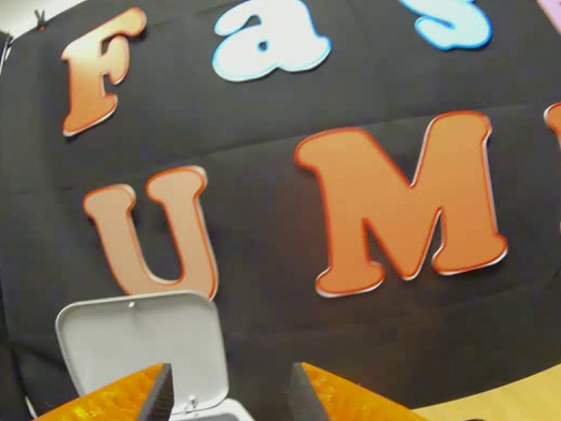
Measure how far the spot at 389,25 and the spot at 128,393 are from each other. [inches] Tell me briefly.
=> distance from the spot at 389,25 to the spot at 128,393 is roughly 30.4 in
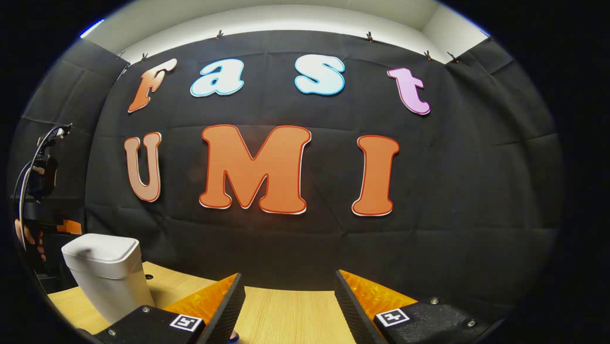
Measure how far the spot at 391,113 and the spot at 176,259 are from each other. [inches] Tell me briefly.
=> distance from the spot at 391,113 to the spot at 176,259 is roughly 42.2 in
